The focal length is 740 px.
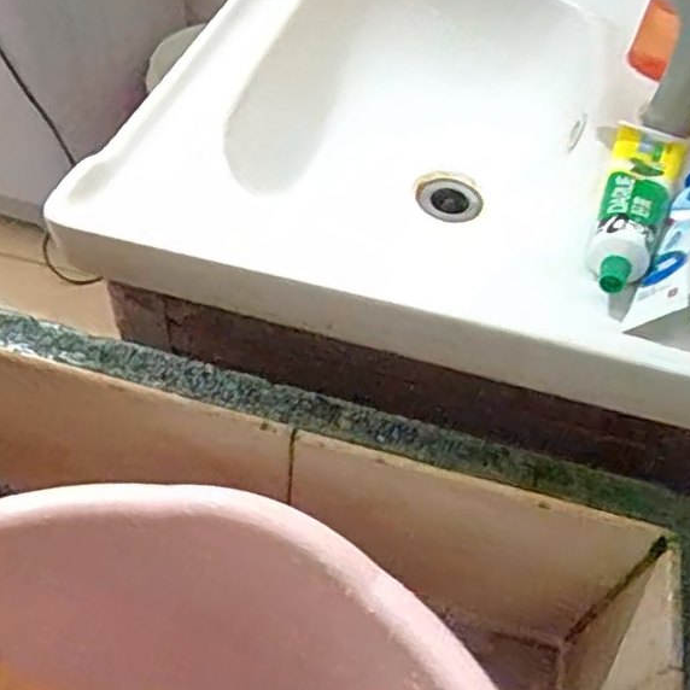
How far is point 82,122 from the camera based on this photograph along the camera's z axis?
1265mm

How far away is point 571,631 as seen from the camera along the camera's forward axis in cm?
51.5

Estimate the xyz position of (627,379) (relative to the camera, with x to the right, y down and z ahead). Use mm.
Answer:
(158, 19, 419)

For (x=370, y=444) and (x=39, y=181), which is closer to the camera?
(x=370, y=444)

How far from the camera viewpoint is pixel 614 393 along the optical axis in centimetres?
42.9

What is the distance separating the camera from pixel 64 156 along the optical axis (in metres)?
1.242

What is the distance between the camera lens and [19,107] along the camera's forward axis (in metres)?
1.187

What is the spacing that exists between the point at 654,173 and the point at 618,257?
0.414 ft

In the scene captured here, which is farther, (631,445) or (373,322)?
(631,445)

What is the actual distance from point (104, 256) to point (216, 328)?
0.309 feet

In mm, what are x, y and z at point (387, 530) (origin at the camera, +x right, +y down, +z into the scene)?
(27, 117, 482)

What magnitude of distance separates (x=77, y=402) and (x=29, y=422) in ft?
0.169

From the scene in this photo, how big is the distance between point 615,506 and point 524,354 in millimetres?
95

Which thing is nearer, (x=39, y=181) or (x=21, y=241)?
(x=39, y=181)

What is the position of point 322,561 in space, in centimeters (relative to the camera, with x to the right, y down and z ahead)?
(-1.1, 10.8, 37.9)

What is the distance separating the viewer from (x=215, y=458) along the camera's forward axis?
45.9cm

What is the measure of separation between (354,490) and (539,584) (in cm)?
13.6

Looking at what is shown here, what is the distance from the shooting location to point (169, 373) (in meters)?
0.437

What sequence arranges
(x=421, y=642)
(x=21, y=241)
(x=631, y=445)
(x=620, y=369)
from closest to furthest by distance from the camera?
(x=421, y=642)
(x=620, y=369)
(x=631, y=445)
(x=21, y=241)

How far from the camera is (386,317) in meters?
0.432

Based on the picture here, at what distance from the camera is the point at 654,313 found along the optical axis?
0.457 meters

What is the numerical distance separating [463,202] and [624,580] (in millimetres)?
417

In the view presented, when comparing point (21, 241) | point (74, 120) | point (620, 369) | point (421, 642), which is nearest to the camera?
point (421, 642)
